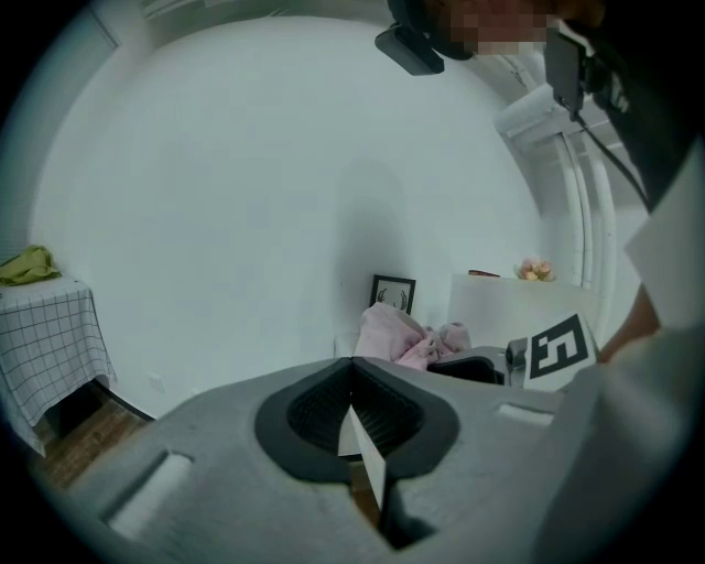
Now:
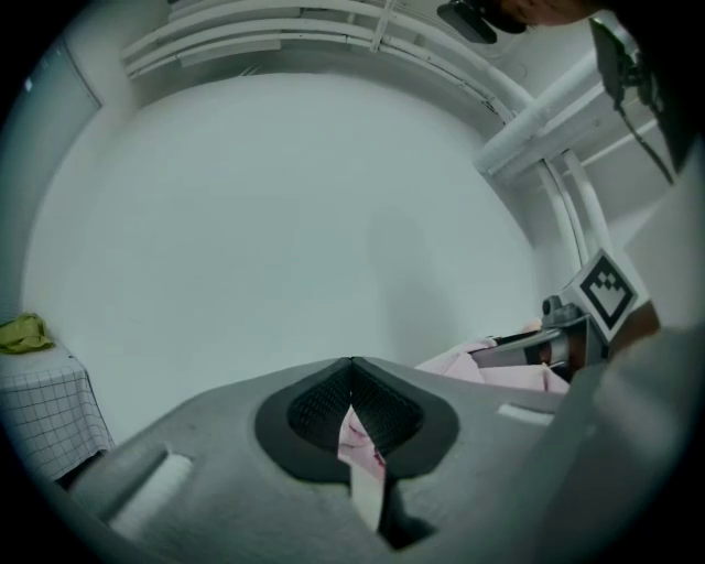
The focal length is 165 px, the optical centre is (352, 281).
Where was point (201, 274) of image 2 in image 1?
[227, 170]
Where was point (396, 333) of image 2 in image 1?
[403, 241]
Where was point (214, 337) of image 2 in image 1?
[232, 224]
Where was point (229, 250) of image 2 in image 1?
[258, 150]
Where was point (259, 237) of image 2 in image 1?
[287, 141]
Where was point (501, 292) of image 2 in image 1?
[504, 240]
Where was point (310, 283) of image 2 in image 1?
[329, 182]
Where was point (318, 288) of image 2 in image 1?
[337, 187]
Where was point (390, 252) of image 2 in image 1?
[405, 171]
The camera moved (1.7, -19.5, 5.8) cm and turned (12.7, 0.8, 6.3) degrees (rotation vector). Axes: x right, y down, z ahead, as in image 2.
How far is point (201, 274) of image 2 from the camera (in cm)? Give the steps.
Same point in image 1: (227, 170)
Lens distortion: too large to triangulate
Depth by eye ≈ 39.7 cm
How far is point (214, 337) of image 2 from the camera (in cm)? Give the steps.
Same point in image 1: (232, 224)
Lens distortion: too large to triangulate
Depth by eye ≈ 38.3 cm
